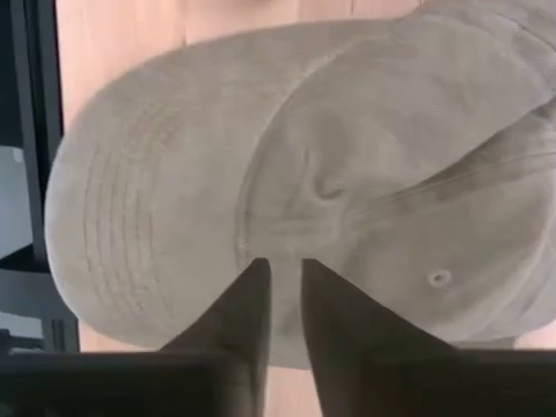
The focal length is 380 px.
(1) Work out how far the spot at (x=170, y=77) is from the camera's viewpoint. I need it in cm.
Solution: I'd say 14.0 cm.
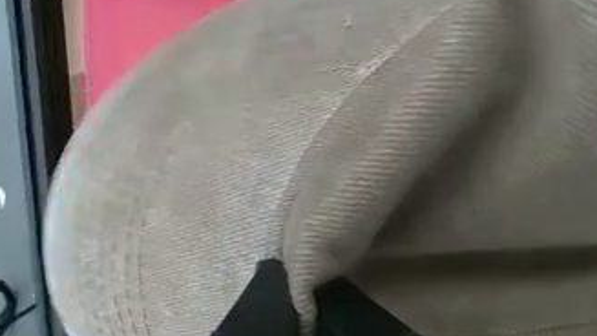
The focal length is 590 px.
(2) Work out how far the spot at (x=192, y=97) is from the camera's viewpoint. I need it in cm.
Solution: I'd say 12.2 cm.
